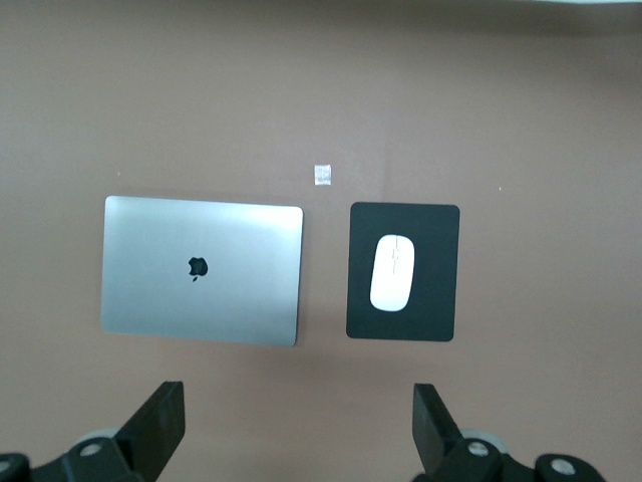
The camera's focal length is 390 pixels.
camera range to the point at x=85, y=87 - 59.1 centimeters
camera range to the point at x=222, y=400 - 60.8 centimeters
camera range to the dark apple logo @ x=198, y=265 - 58.9 centimeters
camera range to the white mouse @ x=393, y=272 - 58.7 centimeters
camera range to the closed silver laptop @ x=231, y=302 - 59.0 centimeters
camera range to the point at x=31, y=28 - 59.0 centimeters
